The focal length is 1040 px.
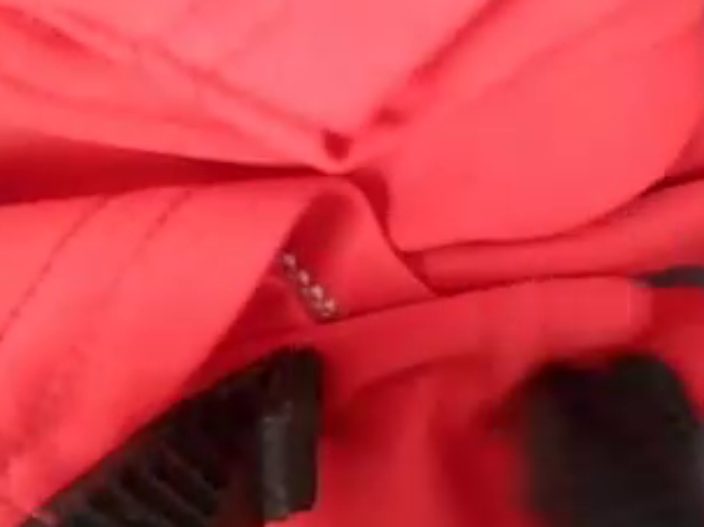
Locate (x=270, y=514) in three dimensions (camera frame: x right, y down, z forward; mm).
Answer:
(-9, 29, 122)

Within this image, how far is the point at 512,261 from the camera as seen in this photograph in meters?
0.132

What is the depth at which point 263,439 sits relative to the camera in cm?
12.0

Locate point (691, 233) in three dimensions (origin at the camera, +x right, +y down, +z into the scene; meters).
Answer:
(0.042, -0.004, 0.129)

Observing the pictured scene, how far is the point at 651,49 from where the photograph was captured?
12.0 centimetres

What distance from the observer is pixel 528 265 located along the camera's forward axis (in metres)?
0.132

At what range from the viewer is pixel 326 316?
134 mm

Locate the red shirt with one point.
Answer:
(180,5)

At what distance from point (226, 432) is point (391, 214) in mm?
34

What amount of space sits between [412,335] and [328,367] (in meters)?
0.011

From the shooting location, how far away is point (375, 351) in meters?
0.134

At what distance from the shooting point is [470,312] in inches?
5.17

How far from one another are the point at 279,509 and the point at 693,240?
0.197ft

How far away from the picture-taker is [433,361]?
134mm
